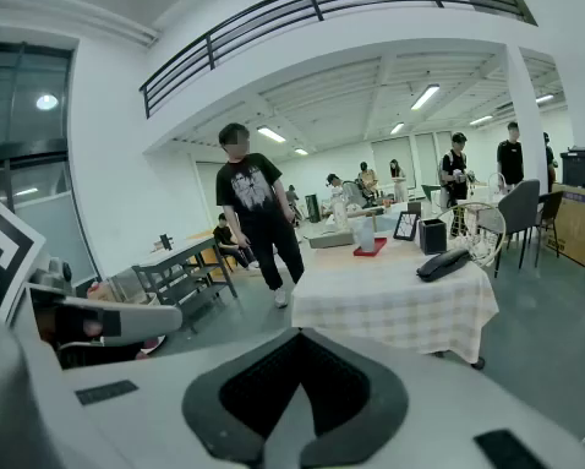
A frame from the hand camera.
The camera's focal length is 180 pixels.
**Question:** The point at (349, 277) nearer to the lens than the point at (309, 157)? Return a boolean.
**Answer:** true

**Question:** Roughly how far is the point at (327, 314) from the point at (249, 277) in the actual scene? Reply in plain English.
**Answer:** They're about 2.50 m apart.

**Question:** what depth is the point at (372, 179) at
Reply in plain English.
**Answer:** It's about 3.56 m away.

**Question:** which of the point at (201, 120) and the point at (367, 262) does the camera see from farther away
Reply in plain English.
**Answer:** The point at (201, 120) is deeper.

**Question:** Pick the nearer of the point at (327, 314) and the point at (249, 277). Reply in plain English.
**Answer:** I'd say the point at (327, 314).

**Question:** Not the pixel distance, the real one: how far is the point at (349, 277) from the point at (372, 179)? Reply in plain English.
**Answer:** About 3.54 m, straight-line.

